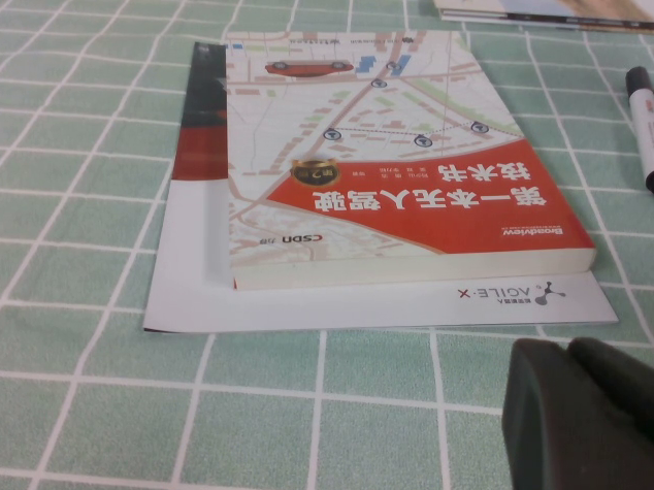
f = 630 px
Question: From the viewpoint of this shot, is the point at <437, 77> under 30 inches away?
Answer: yes

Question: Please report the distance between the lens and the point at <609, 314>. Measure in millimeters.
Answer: 291 millimeters

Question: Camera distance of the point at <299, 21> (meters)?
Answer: 0.555 meters

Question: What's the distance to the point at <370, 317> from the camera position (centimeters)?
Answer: 29.2 centimeters

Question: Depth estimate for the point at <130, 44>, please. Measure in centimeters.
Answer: 51.9 centimeters

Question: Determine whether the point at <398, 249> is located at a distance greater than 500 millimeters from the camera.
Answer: no

